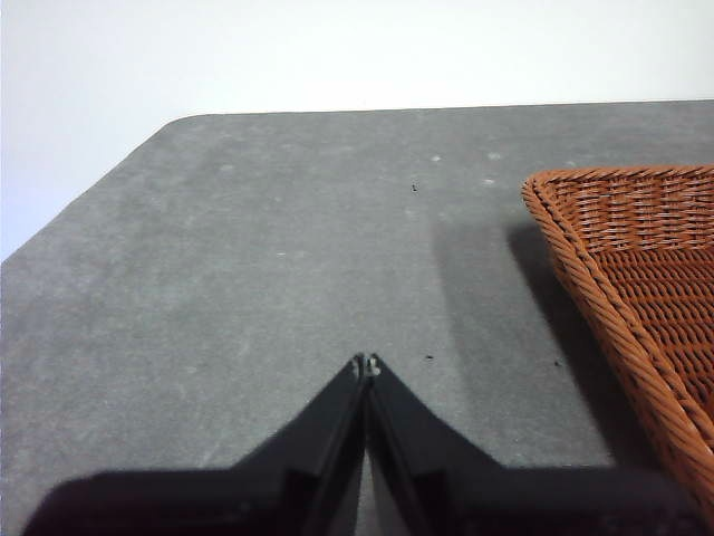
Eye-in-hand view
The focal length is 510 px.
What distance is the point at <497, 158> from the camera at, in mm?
About 577 millimetres.
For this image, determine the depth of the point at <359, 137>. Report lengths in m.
About 0.653 metres.
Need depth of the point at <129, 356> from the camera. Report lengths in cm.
About 31.7 centimetres.
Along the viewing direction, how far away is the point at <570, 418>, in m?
About 0.264 metres.
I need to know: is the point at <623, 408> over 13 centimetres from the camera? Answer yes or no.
Yes.
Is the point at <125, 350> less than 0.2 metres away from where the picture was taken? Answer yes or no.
No.
